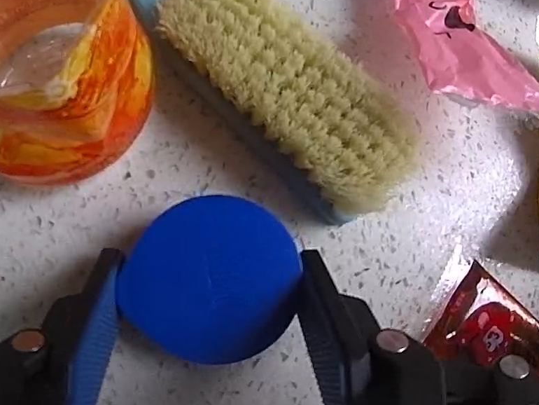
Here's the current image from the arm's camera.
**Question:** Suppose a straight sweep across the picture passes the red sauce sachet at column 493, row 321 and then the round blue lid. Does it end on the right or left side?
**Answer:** left

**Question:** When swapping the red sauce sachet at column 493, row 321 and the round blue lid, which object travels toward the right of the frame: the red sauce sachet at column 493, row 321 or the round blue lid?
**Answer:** the round blue lid

